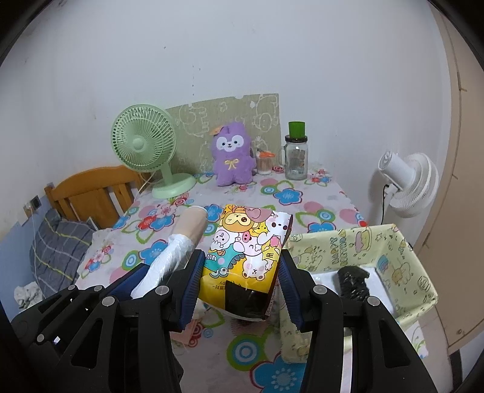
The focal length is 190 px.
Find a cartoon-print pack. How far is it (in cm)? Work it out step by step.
Location: (250, 245)
Endpoints: (208, 250), (278, 270)
Size in the image = sqrt((278 - 208)**2 + (270 - 250)**2) = 73 px
True size ~ 4.5 cm
Distance from the camera = focal length * true size / size in the image = 190 * 4.5 / 73 = 11.7 cm
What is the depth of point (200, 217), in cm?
15.1
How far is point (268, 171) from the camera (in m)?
0.658
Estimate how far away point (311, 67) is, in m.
0.496
